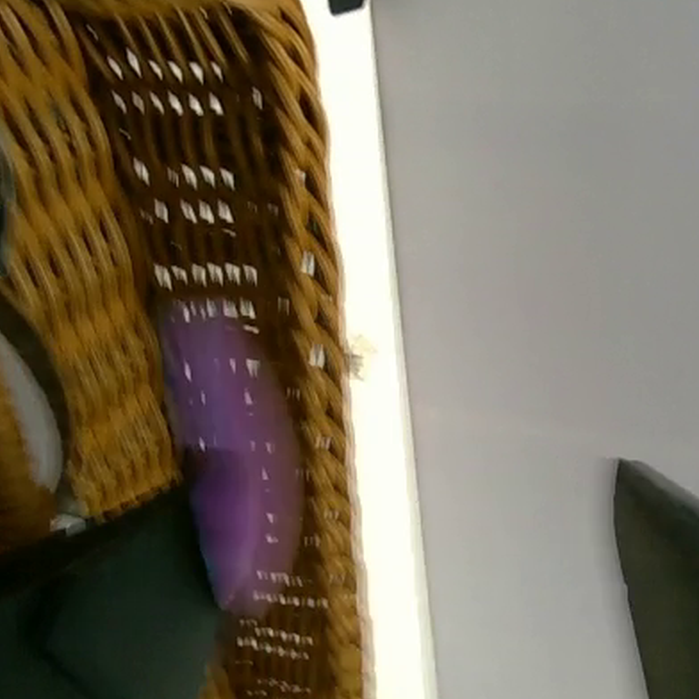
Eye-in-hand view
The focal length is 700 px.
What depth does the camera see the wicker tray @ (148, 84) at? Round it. 6 inches
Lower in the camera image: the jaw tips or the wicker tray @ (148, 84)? The jaw tips
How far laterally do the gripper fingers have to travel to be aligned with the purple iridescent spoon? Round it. Left by 2 inches
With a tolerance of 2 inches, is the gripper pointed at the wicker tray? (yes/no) No
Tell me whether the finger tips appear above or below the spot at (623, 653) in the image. Above
